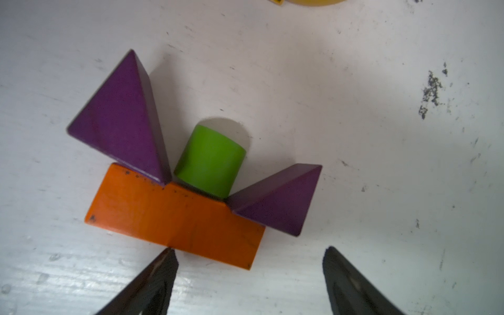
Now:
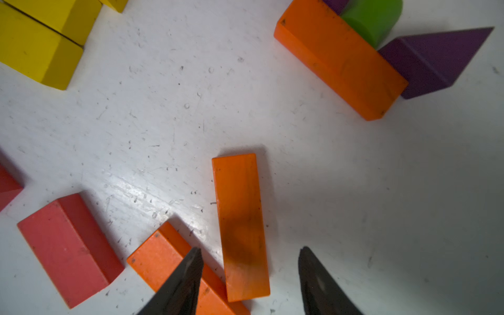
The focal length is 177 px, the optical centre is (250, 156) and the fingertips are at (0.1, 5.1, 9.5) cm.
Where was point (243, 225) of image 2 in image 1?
out of view
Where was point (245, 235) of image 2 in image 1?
out of view
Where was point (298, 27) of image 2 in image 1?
[119, 217]
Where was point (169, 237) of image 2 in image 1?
out of view
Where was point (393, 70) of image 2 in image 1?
[249, 218]
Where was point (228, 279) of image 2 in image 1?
out of view
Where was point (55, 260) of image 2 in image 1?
out of view
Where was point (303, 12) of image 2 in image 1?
[119, 196]
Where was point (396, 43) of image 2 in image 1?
[244, 202]
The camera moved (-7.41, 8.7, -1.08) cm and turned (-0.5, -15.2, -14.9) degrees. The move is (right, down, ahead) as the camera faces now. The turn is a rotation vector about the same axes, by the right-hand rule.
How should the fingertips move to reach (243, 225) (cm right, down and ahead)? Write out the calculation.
Same point in image 1: out of view, so can't triangulate
Depth by eye ≈ 11.6 cm
Right of the camera ≈ -0.4 cm
Down from the camera ≈ 4.2 cm
From the fingertips = (right, down, depth) − fingertips = (-0.4, 4.2, 11.6) − (0.1, 5.1, 9.5) = (-0.5, -0.9, 2.1) cm
Would the fingertips close on that exact spot? no
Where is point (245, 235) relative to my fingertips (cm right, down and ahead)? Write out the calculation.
Same point in image 1: out of view, so can't triangulate
Depth by eye ≈ 11.6 cm
Right of the camera ≈ -0.3 cm
Down from the camera ≈ 4.9 cm
From the fingertips = (right, down, depth) − fingertips = (-0.3, 4.9, 11.6) − (0.1, 5.1, 9.5) = (-0.4, -0.2, 2.1) cm
Would the fingertips close on that exact spot? no
